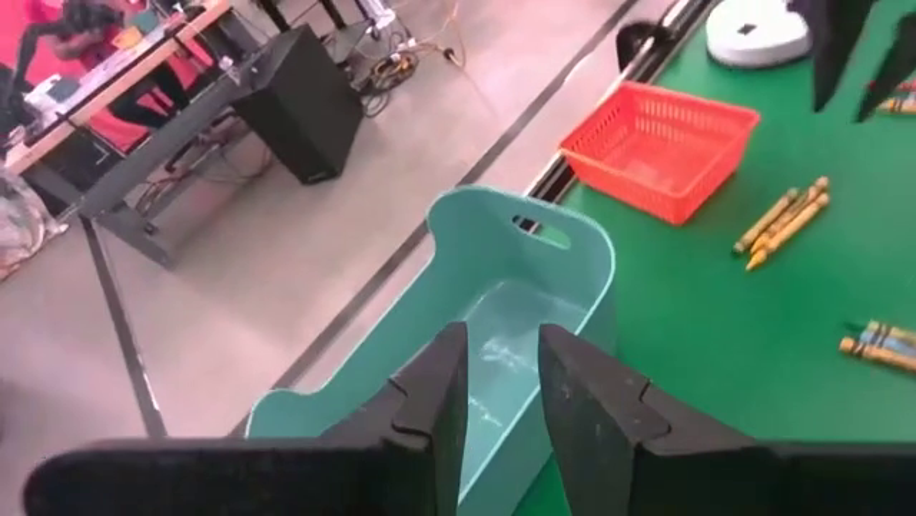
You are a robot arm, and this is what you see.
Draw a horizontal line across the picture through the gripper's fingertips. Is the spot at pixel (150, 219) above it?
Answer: yes
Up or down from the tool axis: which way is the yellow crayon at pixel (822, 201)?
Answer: down
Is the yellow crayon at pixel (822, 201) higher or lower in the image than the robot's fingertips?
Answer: higher
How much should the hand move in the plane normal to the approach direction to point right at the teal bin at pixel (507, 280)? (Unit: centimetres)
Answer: 3.4 to the right / 11.9 down
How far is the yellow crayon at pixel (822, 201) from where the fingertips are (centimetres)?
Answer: 40.1
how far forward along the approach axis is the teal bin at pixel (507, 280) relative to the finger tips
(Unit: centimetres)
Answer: 33.2
